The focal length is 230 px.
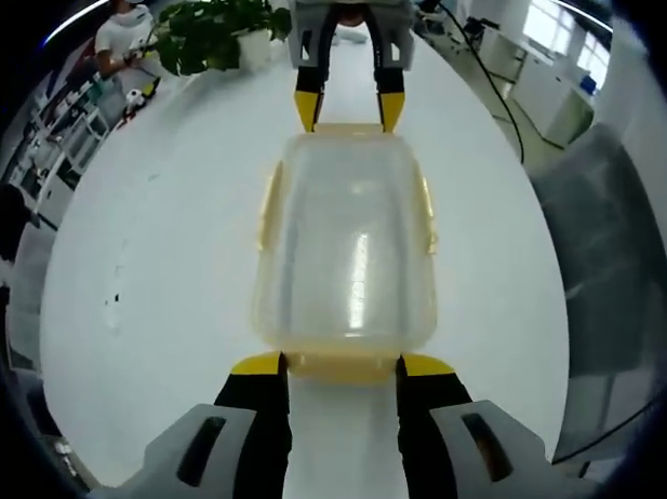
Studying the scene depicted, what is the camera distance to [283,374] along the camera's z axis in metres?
0.09

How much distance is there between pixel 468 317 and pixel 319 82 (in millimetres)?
247

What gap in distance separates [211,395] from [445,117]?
0.48 metres

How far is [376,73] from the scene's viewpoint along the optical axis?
14.6 cm

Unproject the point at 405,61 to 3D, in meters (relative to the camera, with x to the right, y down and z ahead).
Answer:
(0.057, -0.152, 0.131)

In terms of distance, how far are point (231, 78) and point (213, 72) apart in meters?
0.16

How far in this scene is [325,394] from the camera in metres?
0.16

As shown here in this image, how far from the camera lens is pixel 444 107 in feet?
1.02

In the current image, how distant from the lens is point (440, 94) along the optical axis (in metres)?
0.33

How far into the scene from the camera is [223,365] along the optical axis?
0.570ft

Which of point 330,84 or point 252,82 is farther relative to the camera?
point 252,82

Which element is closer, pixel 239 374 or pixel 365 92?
pixel 239 374

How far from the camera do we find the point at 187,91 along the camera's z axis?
17.16 inches

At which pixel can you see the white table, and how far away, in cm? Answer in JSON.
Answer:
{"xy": [152, 257], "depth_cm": 22.3}

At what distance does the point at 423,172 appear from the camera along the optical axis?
0.25 meters

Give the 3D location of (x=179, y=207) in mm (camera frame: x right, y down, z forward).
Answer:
(-203, -54, 250)

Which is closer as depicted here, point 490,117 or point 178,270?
point 178,270

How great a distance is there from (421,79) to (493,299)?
444 mm
